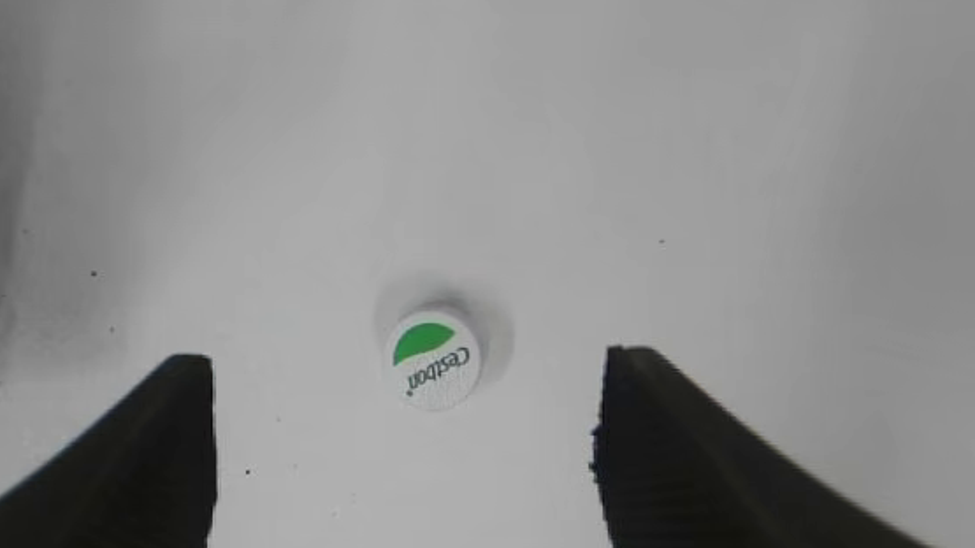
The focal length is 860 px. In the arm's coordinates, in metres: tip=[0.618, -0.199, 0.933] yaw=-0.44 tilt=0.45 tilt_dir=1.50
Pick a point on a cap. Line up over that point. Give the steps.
Cap: at (431, 355)
Where the gripper would land: (484, 306)
Offset right in the picture ≈ -0.016 m
Offset up in the picture ≈ -0.014 m
Picture right, in the arm's axes = (cos(yaw), sin(yaw)) = (cos(-0.44), sin(-0.44)) = (0.905, -0.426)
Picture up, in the arm's axes = (-sin(yaw), cos(yaw)) = (0.426, 0.905)
Move = offset right * picture right + offset up * picture up = -0.016 * (0.905, -0.426) + (-0.014) * (0.426, 0.905) = (-0.020, -0.006) m
New position = tip + move = (0.618, -0.199) + (-0.020, -0.006) = (0.598, -0.205) m
Distance to move = sqrt((-0.020)^2 + (-0.006)^2) = 0.021 m
Lined up before the move (within 0.02 m)? 0.021 >= 0.02, so no
